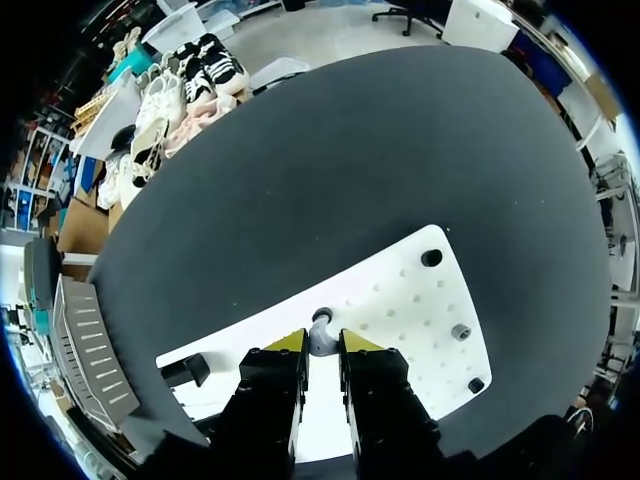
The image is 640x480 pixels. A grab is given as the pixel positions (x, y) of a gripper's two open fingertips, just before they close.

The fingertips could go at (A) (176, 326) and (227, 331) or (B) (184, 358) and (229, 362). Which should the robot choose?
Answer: B

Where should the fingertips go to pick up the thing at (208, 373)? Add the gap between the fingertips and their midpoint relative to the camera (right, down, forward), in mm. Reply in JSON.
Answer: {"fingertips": [[188, 329], [229, 392]], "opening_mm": 61, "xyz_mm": [-94, 89, 134]}

